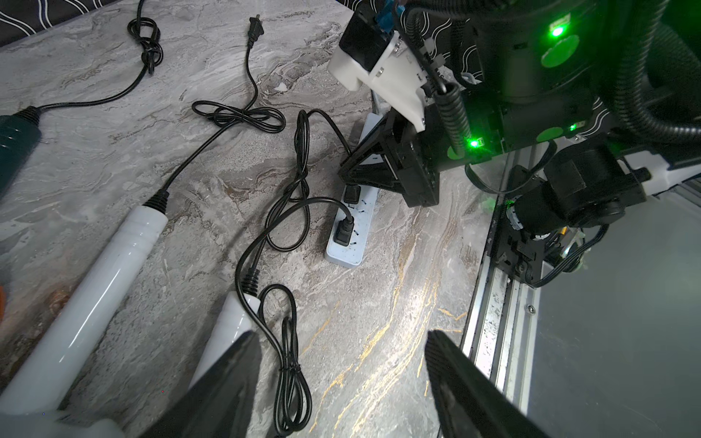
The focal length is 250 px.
the fingertips are the origin. camera axes are x right, y down, z forward. where is the pale blue power strip, in inches?
(0.1, 0.2, 7.6)

To reach the plug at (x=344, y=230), what x, y, z offset in inches should be added to the fingertip position? Axes are the camera's: x right, y down, z forward.
(-0.1, -0.9, 7.8)

